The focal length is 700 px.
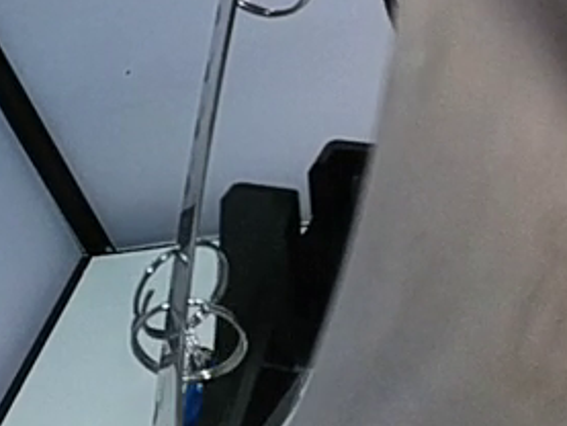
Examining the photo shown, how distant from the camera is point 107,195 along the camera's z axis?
96.2 cm

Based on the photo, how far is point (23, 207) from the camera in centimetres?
87.2

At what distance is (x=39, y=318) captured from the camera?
87.3cm

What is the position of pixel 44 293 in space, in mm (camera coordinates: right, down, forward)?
(-312, 110, 886)

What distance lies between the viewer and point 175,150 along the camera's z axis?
0.896 m

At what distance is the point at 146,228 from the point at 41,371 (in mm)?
277

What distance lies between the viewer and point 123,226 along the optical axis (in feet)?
3.260

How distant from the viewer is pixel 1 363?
0.791m

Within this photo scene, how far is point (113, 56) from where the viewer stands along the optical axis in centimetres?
81.8

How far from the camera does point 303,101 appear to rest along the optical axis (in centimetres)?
80.8

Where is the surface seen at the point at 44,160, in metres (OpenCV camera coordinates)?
(-0.323, -0.069, 0.910)

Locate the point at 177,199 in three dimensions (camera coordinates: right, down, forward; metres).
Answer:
(-0.144, -0.018, 0.946)

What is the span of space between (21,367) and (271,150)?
16.23 inches

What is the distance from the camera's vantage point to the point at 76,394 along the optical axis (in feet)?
2.437
